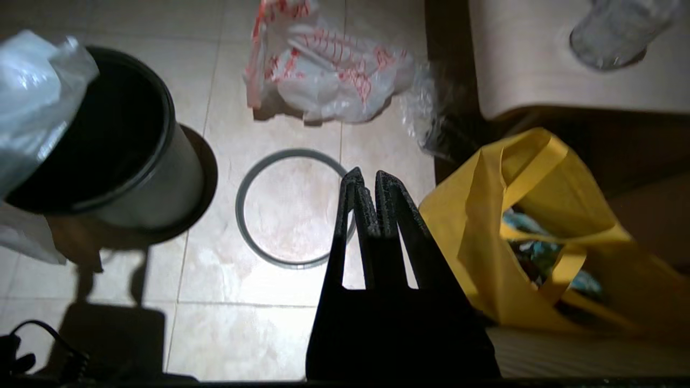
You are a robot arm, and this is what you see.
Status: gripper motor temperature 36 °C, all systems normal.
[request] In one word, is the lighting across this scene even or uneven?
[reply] Uneven
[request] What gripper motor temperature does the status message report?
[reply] The status message reports a gripper motor temperature of 36 °C.
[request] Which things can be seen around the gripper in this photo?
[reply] There is a bin, a grey ring, some plastic bags, a yellow bag and a clear container on a table.
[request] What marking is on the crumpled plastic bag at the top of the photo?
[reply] It has red printing on it.
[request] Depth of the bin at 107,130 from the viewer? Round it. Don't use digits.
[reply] sixty-three centimetres
